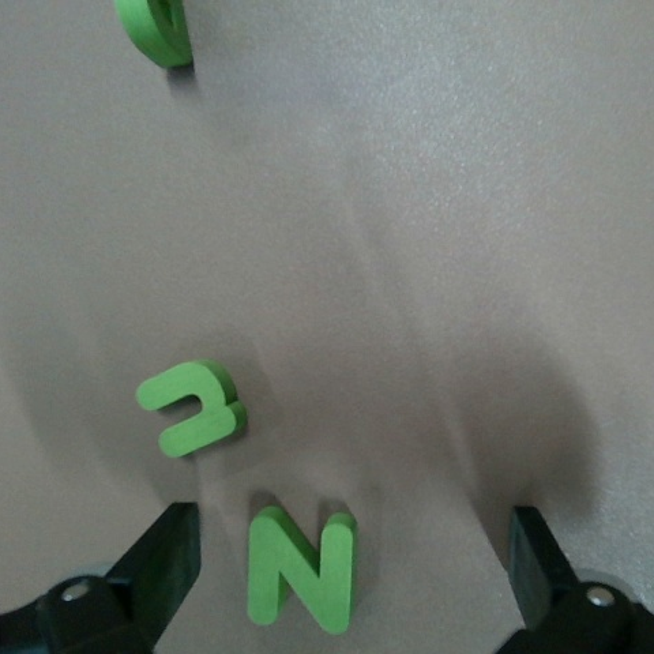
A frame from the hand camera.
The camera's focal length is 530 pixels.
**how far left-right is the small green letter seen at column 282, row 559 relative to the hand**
0.020 m to the left.

